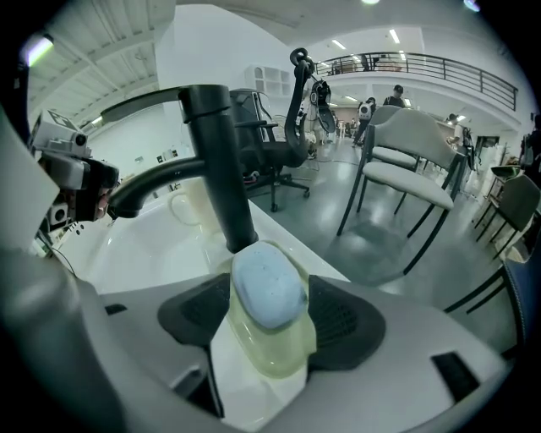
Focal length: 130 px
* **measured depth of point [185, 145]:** 110.3 cm.
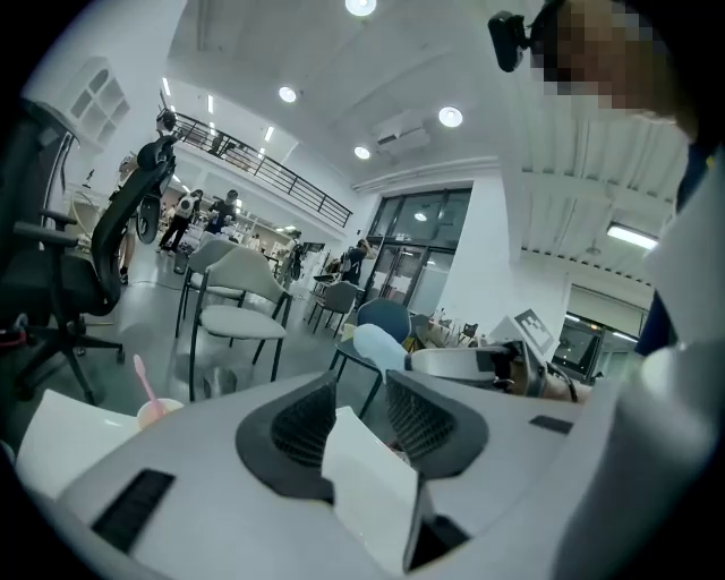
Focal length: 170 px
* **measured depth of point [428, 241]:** 414.2 cm.
